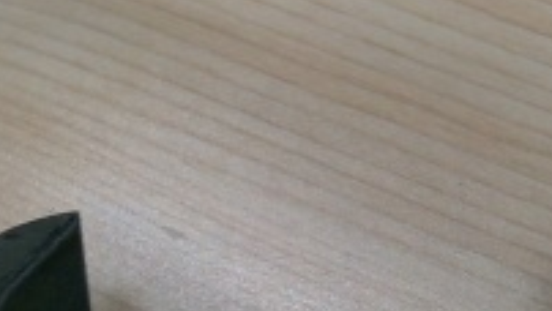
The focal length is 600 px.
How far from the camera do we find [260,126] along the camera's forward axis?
11.6cm

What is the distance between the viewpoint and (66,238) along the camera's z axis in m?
0.08

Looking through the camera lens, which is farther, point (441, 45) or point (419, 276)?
point (441, 45)

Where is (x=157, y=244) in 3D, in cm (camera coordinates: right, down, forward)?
(-2.1, 1.6, 10.5)

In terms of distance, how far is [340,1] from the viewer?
132 mm

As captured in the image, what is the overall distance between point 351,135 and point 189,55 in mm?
38

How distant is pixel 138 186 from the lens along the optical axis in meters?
0.11

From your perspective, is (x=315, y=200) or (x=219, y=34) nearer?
(x=315, y=200)

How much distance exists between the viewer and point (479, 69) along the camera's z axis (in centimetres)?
12.2

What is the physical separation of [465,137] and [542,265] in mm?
28

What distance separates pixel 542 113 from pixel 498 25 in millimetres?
23

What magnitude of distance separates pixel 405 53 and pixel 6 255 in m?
0.09

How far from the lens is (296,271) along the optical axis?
0.10 m

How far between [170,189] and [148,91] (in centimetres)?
2.3

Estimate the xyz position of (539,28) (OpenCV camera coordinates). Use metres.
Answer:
(0.056, -0.027, 0.127)

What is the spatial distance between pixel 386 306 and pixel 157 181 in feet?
0.16

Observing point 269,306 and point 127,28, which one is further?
point 127,28

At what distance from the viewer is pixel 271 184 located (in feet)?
0.36

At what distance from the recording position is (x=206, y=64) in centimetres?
12.5

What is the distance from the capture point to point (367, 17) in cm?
13.0

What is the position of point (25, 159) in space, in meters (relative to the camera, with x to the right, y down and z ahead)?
(-0.047, 0.001, 0.114)
